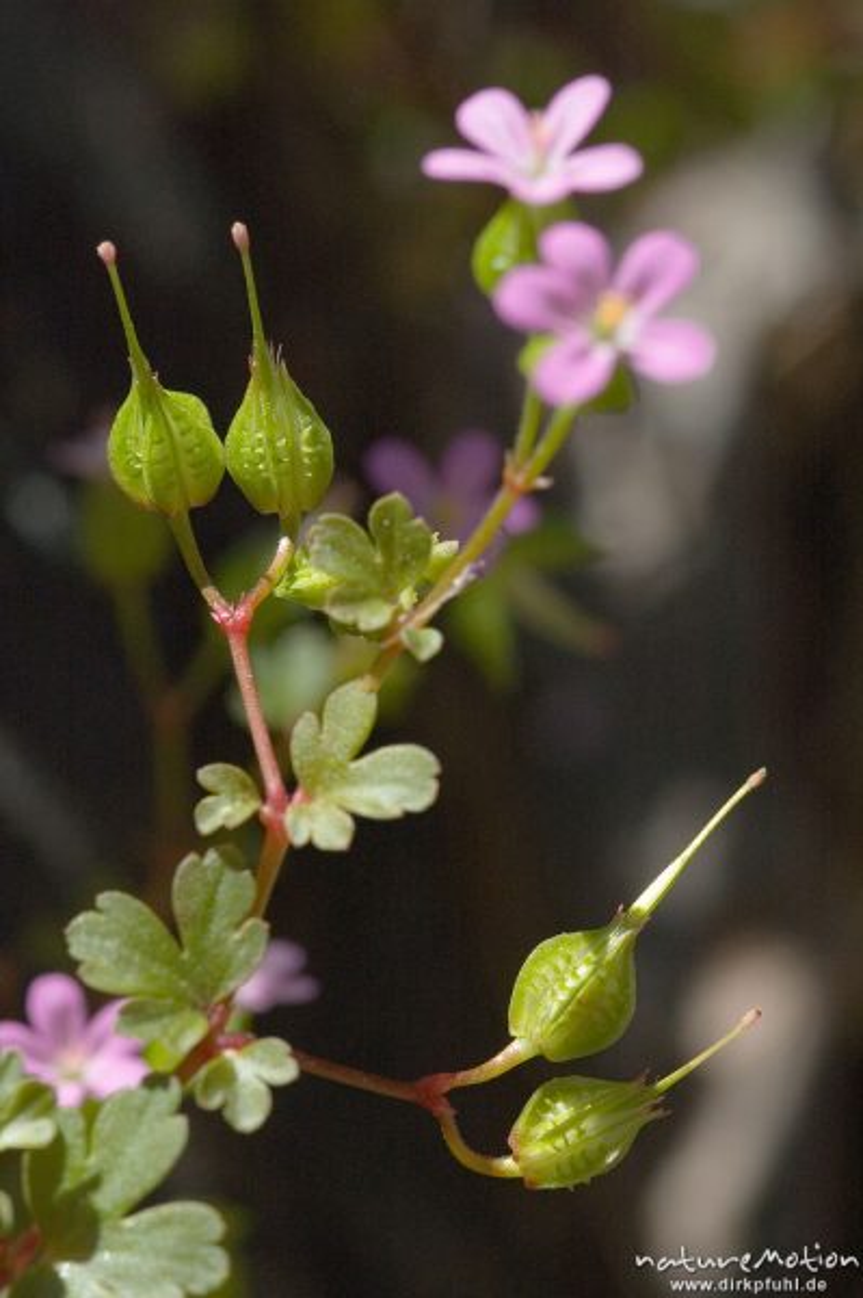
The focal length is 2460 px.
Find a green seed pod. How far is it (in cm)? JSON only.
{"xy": [275, 429], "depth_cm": 11.2}
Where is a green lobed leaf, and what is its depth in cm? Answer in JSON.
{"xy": [171, 961], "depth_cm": 11.1}
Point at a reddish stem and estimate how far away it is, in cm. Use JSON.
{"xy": [379, 1082], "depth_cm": 11.1}
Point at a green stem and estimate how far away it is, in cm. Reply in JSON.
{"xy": [256, 717], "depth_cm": 11.2}
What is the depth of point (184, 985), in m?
0.11
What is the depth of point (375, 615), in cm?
11.0
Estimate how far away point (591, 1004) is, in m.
0.11
